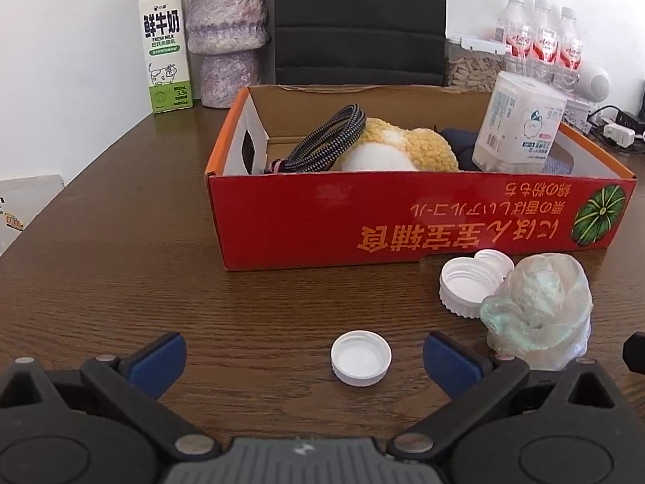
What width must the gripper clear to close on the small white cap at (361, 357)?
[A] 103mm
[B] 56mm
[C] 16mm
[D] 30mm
D
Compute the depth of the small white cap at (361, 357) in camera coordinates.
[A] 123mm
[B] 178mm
B
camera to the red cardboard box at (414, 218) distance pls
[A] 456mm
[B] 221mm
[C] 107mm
B
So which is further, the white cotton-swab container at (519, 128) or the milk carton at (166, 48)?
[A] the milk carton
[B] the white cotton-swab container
A
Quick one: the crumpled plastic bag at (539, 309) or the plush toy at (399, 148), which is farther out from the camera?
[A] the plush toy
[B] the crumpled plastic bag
A
